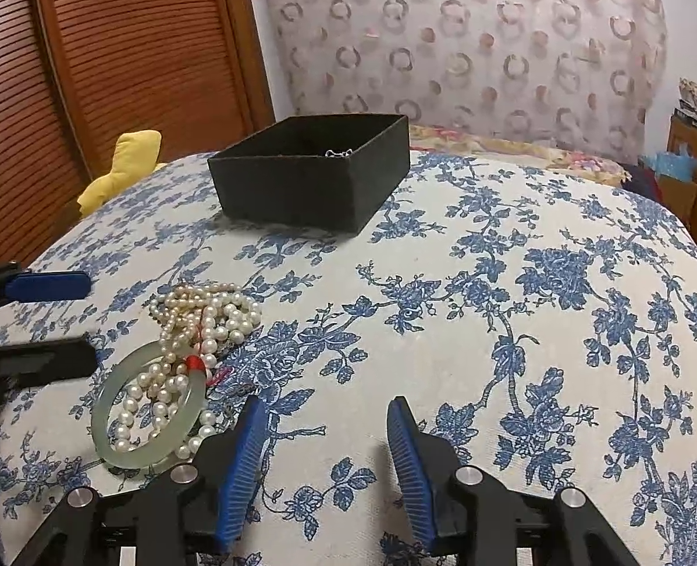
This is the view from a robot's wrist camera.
Next: the surface at (174,311) or the surface at (134,57), which is closer to the camera?
Answer:
The surface at (174,311), it seems.
Is the gap between the camera and the surface at (61,242) smaller than 800 millimetres? Answer yes or no.
Answer:
Yes
How far back is the surface at (369,294) relative to the surface at (75,525), as seen by the camera? Roughly is fine.
Answer:
153 millimetres, approximately.
how far between the surface at (391,335) and the surface at (60,378)
Roughly is fine.
Answer:
Estimated: 152 millimetres.
Depth order question: does the surface at (391,335) come after the surface at (60,378) going away from the camera? Answer yes or no.
Answer:
Yes
what is distance between the surface at (369,294) and the surface at (75,525)
Roughly is fine.
Answer:
roughly 174 millimetres
Estimate the true distance between the surface at (174,311) and the surface at (61,242). Roughly is fine.
Answer:
Roughly 310 millimetres.
